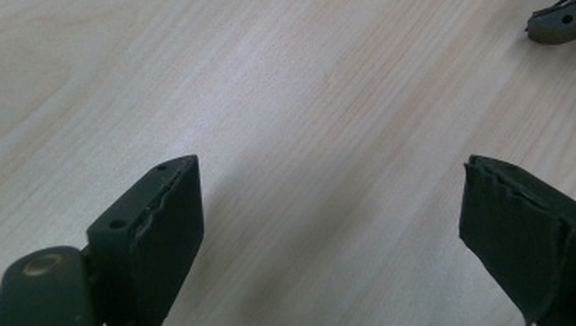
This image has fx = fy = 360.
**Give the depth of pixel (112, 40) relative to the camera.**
Roughly 0.13 meters.

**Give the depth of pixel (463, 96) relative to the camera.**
Roughly 0.14 meters.

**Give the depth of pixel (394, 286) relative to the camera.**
Roughly 0.13 meters.

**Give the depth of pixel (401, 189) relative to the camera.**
Roughly 0.13 meters.

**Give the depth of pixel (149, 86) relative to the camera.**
Roughly 0.13 meters.

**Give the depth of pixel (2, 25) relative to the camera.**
Roughly 0.12 meters.

